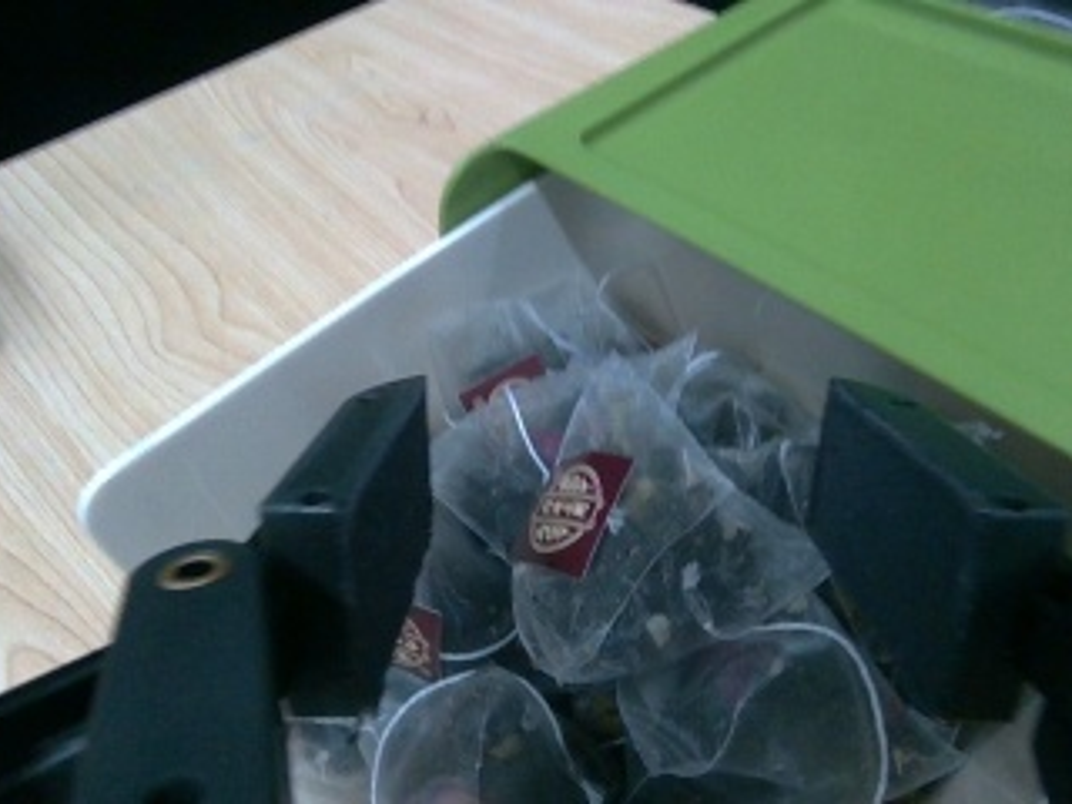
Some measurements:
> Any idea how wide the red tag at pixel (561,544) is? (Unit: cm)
1.1 centimetres
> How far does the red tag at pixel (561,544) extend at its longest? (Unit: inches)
0.8 inches
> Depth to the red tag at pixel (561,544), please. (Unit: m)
0.116 metres
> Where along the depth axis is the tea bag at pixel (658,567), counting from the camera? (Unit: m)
0.116 metres
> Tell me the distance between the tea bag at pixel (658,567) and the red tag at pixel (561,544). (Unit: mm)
16 millimetres
